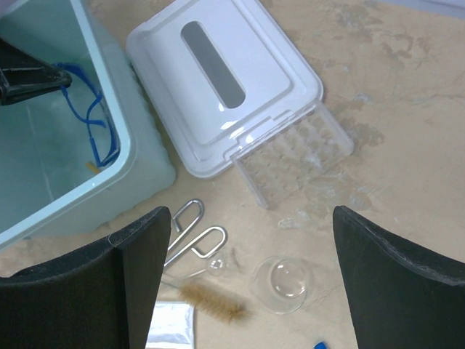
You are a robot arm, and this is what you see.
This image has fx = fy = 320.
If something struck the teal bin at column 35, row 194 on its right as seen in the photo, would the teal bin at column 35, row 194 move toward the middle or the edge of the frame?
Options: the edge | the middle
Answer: the edge
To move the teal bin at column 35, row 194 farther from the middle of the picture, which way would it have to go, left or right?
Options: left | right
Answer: left
